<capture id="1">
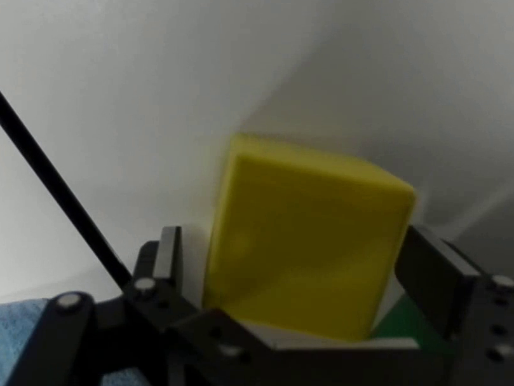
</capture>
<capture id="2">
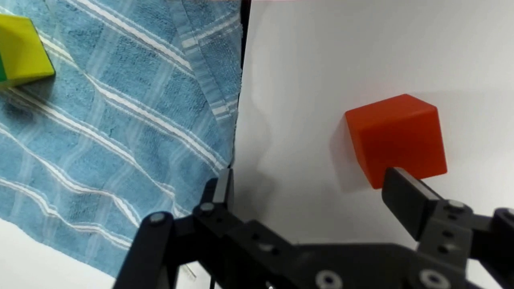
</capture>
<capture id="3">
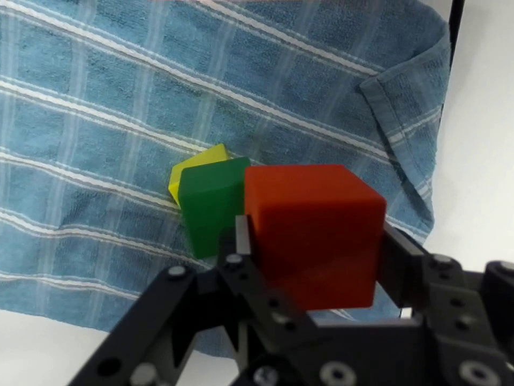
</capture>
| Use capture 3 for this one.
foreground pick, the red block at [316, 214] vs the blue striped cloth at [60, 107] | The red block. |
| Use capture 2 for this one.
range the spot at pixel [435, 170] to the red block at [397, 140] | 3.5 cm. |
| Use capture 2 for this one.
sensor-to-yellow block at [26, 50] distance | 22.6 cm. |
